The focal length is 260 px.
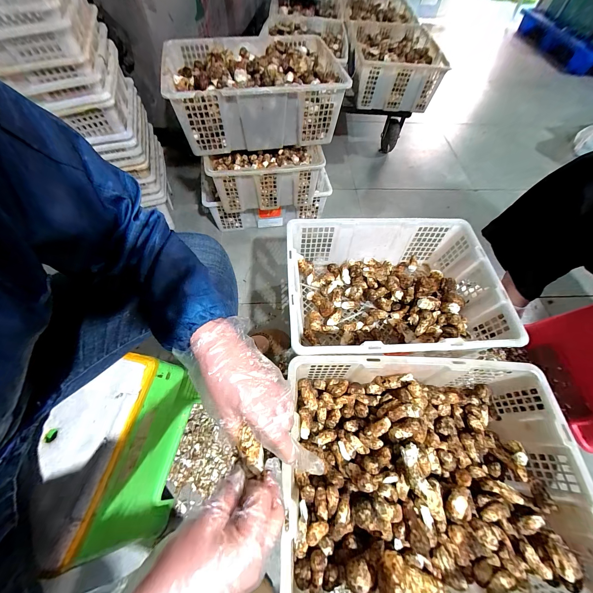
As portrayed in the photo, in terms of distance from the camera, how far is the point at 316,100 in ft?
2.307

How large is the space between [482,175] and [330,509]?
1.467 metres

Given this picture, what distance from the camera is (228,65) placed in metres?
0.777

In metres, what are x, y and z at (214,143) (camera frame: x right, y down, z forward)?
(-0.245, -0.459, 0.767)

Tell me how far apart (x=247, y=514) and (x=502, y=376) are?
1.834ft

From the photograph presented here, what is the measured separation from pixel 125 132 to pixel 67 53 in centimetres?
18.5

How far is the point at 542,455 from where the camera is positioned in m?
0.471

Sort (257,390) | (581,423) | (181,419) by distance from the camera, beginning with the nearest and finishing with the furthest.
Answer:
(257,390) < (181,419) < (581,423)

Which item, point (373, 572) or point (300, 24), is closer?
point (373, 572)

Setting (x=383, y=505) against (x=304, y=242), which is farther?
(x=304, y=242)

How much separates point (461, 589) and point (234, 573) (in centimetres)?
40.1

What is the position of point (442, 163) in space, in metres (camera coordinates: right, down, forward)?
(0.729, -0.666, 1.274)

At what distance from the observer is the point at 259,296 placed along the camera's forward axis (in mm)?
922

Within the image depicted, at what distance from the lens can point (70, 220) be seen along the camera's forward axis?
0.221 metres

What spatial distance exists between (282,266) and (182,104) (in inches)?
21.91

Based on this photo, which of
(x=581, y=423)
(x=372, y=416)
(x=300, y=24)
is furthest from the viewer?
(x=300, y=24)

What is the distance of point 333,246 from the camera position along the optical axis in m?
0.725

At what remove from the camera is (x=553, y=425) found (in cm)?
44.6

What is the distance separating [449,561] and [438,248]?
671 millimetres

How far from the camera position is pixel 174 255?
311 mm

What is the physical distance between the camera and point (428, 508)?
0.412 metres

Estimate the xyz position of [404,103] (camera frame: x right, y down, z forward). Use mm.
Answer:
(422, -756, 998)

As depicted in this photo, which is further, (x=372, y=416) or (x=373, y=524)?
(x=372, y=416)
